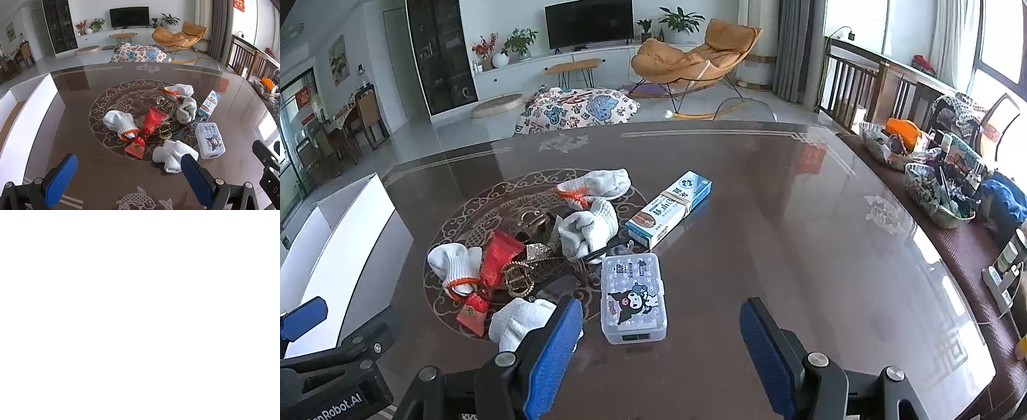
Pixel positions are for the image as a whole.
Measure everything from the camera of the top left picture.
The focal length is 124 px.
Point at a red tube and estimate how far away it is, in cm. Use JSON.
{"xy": [152, 120], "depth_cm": 26.7}
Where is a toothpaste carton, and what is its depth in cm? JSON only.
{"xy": [209, 104], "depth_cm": 32.5}
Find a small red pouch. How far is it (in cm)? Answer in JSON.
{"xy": [136, 147], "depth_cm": 26.2}
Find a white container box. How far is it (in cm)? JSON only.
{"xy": [25, 124], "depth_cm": 27.3}
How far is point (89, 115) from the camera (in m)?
0.365
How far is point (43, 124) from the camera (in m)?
0.355
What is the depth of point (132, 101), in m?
0.392
